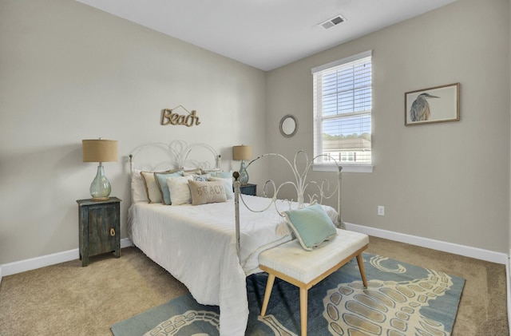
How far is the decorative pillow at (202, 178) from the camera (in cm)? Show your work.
Opposite edges: (192, 177), (210, 176)
Physical span ≈ 22.2 cm
Span in pixels = √((210 − 192)² + (177 − 176)²) = 18 px
Focal length ≈ 260 px
Distance from the camera = focal length × physical span ÷ span in pixels = 260 × 22.2 ÷ 18 = 320.7 cm
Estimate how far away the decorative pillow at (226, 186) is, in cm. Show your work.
Opposite edges: (208, 179), (232, 179)
Physical span ≈ 30.6 cm
Span in pixels = 232 − 208 = 24 px
Distance from the camera = focal length × physical span ÷ span in pixels = 260 × 30.6 ÷ 24 = 331.5 cm
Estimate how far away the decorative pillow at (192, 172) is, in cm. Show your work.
Opposite edges: (183, 171), (201, 171)
Physical span ≈ 25.3 cm
Span in pixels = 201 − 183 = 18 px
Distance from the camera = focal length × physical span ÷ span in pixels = 260 × 25.3 ÷ 18 = 365.4 cm
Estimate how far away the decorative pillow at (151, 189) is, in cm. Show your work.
Opposite edges: (146, 171), (156, 203)
Physical span ≈ 39.4 cm
Span in pixels = √((156 − 146)² + (203 − 171)²) = 34 px
Distance from the camera = focal length × physical span ÷ span in pixels = 260 × 39.4 ÷ 34 = 301.3 cm
